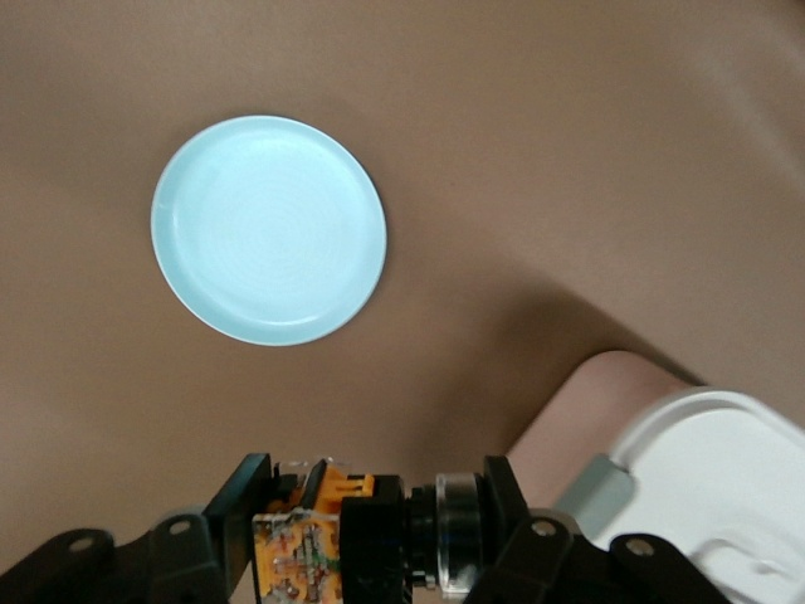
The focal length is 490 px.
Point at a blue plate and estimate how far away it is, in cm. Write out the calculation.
Position in the image: (267, 232)
Edges: (151, 230), (386, 230)
Size in pixels = 386 − 151 = 235 px
Actual size ≈ 18.8 cm
Depth = focal length × actual size / size in pixels = 490 × 18.8 / 235 = 39.2 cm
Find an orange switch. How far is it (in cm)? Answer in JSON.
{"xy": [365, 541], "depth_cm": 12.8}
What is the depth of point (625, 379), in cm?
39.5
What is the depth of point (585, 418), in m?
0.397
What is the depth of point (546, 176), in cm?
41.5
